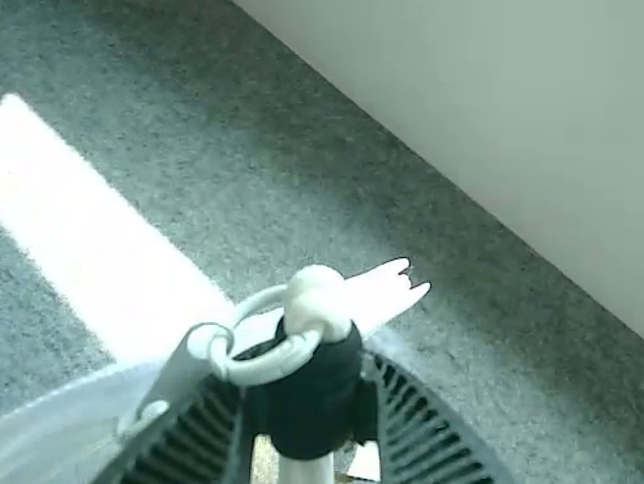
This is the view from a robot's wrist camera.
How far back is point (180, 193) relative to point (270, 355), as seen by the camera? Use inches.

11.0

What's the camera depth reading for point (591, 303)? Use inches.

16.7

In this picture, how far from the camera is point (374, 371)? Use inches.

4.7

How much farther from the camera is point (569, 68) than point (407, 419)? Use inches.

10.0

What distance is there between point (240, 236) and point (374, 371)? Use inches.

10.8

